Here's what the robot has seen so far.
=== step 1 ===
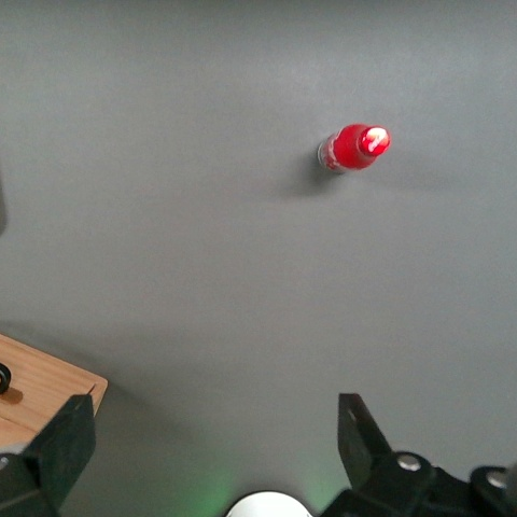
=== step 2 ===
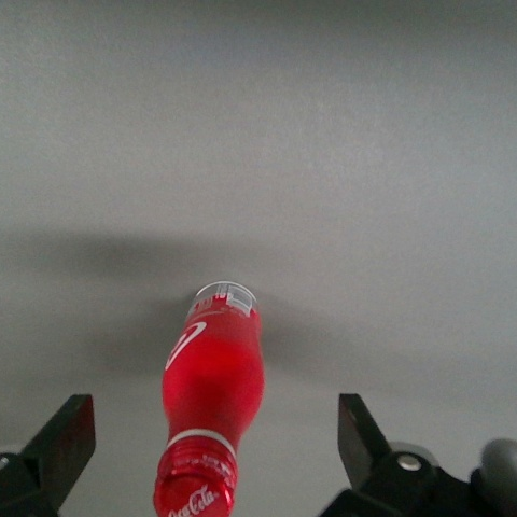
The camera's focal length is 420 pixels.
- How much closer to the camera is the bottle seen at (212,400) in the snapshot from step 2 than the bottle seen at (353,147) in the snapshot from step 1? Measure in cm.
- 25.4 cm
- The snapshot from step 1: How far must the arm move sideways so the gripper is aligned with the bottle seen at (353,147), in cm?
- 12.6 cm to the right
